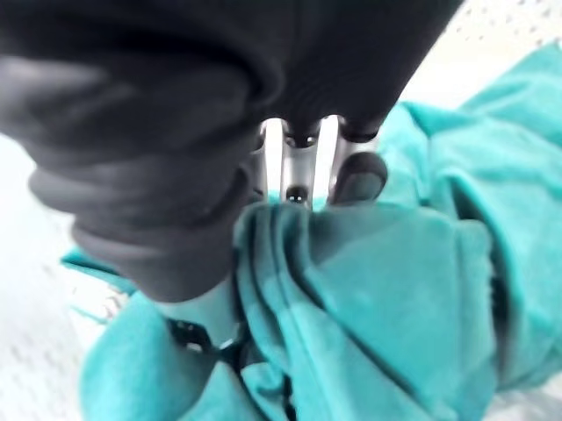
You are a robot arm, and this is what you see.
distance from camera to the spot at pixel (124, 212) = 6 cm
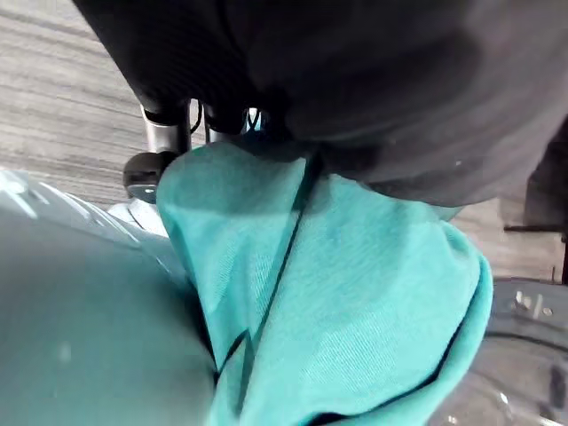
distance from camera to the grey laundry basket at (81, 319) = 10 cm
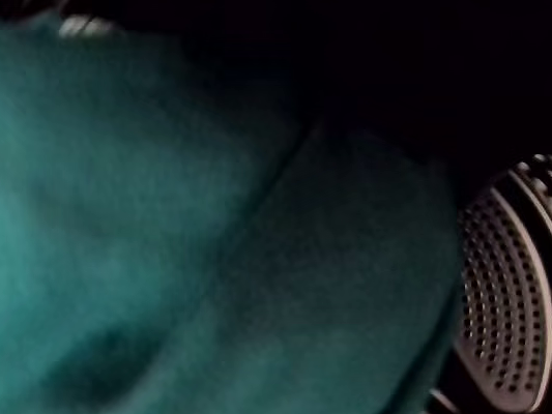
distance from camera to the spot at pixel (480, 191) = 7 cm
